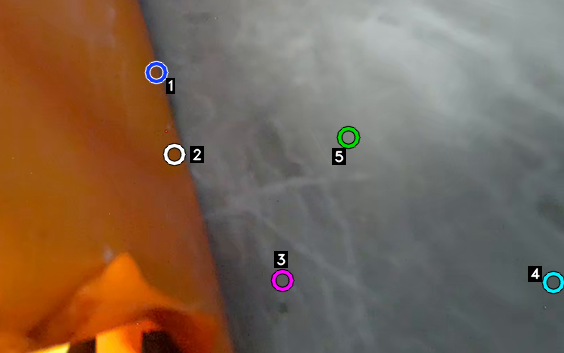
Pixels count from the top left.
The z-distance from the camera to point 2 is 0.094m.
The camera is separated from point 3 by 0.090m.
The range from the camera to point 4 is 0.076m.
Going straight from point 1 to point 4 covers 0.067m.
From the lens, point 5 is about 0.084m away.
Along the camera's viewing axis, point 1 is 0.095m out.
